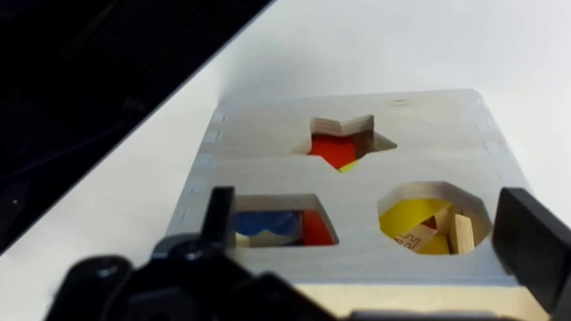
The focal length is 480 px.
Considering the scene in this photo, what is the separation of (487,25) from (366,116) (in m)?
0.073

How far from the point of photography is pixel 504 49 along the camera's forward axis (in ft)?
0.783

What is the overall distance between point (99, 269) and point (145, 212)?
8.88 inches

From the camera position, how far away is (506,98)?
0.255 m

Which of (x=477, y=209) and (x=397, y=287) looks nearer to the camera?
(x=397, y=287)

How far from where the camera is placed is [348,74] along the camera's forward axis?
252 millimetres

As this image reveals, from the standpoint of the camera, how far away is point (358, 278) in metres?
0.149

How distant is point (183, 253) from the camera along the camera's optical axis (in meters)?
0.113

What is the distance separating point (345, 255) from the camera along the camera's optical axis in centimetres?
15.7

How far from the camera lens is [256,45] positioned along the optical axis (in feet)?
0.807

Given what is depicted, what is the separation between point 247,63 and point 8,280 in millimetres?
277

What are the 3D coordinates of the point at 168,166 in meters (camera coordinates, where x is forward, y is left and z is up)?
(0.298, 0.073, -0.004)

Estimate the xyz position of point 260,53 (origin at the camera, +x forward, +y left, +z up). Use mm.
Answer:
(249, 13, 56)

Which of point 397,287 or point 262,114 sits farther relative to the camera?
point 262,114

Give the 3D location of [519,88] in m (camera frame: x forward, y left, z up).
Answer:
(0.251, -0.120, 0.037)

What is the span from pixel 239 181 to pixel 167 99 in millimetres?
101

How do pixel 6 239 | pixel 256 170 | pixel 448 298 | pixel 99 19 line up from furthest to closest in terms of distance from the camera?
pixel 99 19 > pixel 6 239 > pixel 256 170 > pixel 448 298

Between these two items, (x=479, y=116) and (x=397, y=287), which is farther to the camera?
(x=479, y=116)

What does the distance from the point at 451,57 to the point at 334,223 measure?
4.82 inches

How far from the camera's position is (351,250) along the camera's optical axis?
0.159 m

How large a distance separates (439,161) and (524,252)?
2.36 inches

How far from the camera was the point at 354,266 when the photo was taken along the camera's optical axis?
15.4 cm

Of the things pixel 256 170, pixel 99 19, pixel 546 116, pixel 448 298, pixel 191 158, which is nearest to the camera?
pixel 448 298
